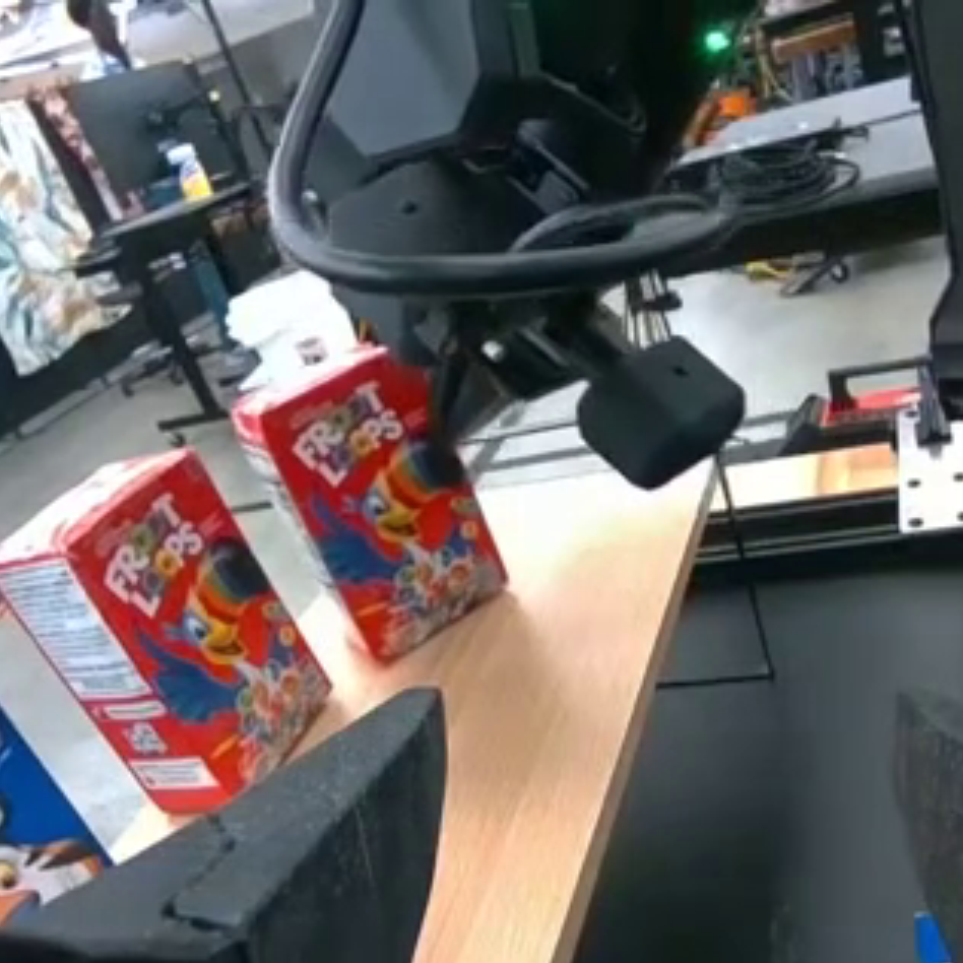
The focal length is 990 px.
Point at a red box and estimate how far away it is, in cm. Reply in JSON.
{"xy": [129, 580], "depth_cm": 33.2}
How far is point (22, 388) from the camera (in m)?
4.900
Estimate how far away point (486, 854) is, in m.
0.310
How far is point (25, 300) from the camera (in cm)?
479.5
